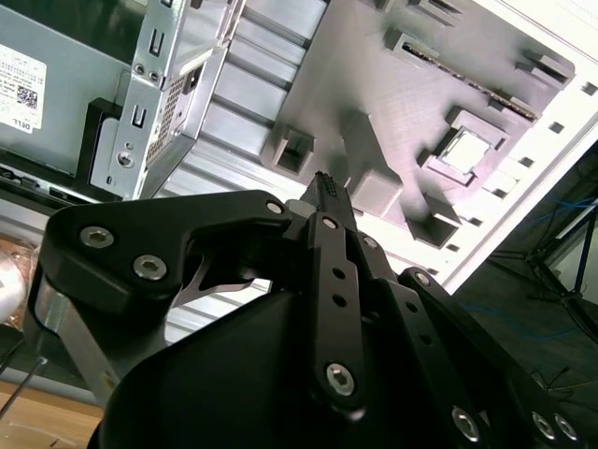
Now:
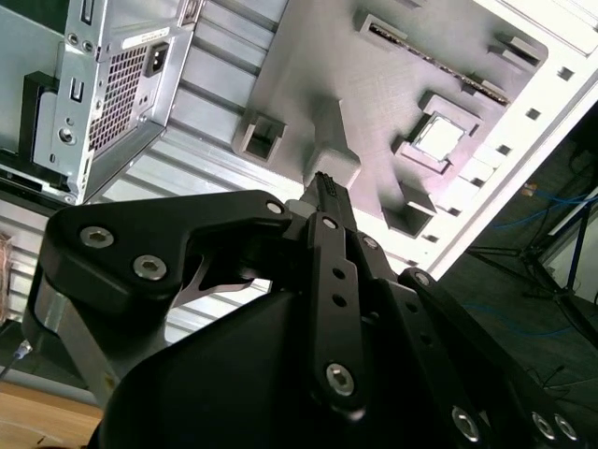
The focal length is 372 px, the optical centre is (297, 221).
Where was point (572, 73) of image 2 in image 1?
[596, 88]
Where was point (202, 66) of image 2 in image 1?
[234, 82]
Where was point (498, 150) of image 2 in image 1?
[521, 162]
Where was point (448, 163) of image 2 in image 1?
[472, 175]
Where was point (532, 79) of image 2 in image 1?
[557, 95]
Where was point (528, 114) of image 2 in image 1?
[551, 128]
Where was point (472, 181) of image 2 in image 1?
[494, 192]
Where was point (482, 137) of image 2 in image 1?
[507, 150]
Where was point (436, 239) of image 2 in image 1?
[457, 248]
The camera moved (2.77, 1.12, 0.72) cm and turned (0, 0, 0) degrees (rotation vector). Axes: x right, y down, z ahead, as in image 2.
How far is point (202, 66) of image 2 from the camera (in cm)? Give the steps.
In image 1: (234, 82)
Lens distortion: small
With the camera's turn undone = (234, 82) rotated by (0, 0, 0) degrees = (234, 82)
Disparity in x = 234 - 202 = 32 px
Pixels from centre = 234 - 297 = -63 px
Depth = (focal length * move right - pixels from centre * move ahead) / disparity = (372 * 2.77 - (-63) * 0.72) / 32 = (1030.44 - (-45.36)) / 32 = 1075.8 / 32 = 33.6 cm
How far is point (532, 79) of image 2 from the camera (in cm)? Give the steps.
In image 1: (557, 95)
Lens distortion: small
With the camera's turn undone = (557, 95) rotated by (0, 0, 0) degrees = (557, 95)
Disparity in x = 557 - 532 = 25 px
Pixels from centre = 557 - 297 = 260 px
Depth = (focal length * move right - pixels from centre * move ahead) / disparity = (372 * 2.77 - 260 * 0.72) / 25 = (1030.44 - 187.2) / 25 = 843.24 / 25 = 33.7 cm
